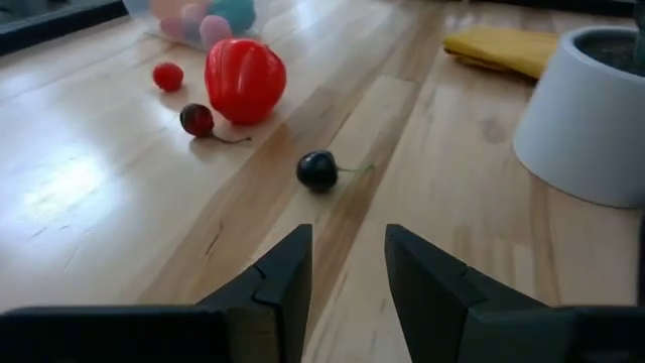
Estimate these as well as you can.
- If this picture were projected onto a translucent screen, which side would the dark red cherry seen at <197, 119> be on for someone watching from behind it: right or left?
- right
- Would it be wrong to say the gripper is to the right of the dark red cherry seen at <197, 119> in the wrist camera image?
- no
